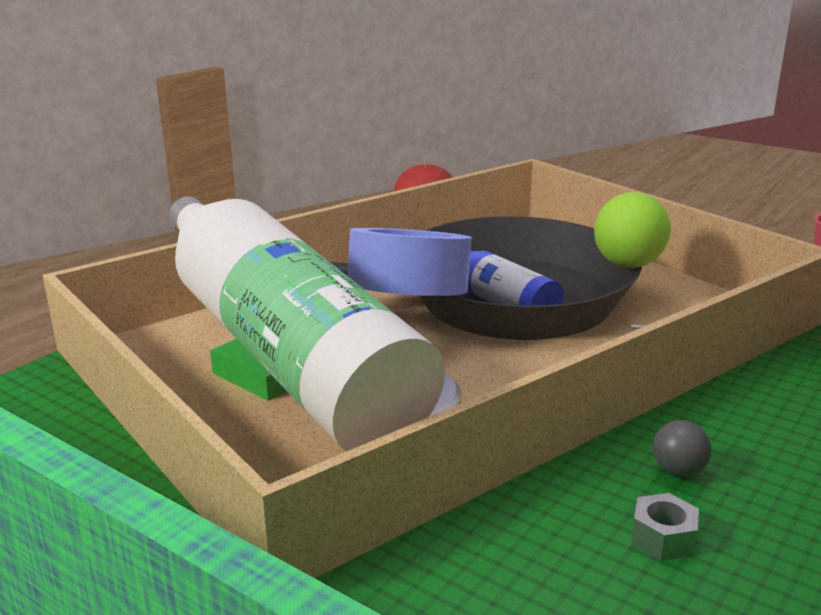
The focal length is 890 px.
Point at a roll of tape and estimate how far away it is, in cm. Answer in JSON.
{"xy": [409, 261], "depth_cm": 73.3}
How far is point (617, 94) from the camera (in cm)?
490.9
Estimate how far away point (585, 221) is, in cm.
105.7
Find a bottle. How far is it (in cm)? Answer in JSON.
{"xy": [510, 282], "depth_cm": 83.9}
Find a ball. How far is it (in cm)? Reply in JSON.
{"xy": [682, 448], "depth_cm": 61.3}
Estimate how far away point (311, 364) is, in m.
0.560
